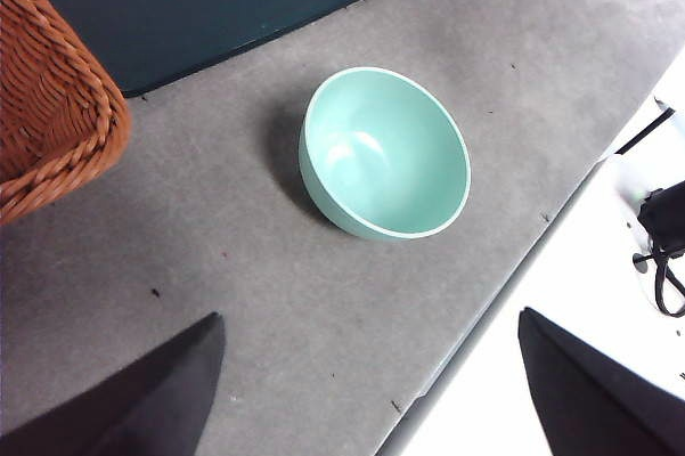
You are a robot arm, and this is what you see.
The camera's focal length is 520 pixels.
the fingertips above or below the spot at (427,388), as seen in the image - Above.
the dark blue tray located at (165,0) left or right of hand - Left.
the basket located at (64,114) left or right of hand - Left.
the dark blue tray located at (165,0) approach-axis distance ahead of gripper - 27.1 centimetres.
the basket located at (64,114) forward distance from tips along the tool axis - 15.0 centimetres.
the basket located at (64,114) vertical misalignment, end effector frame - Up 2.1 centimetres.
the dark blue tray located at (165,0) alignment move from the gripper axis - Left 14.1 centimetres, up 7.4 centimetres.
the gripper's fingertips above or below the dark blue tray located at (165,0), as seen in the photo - Below.
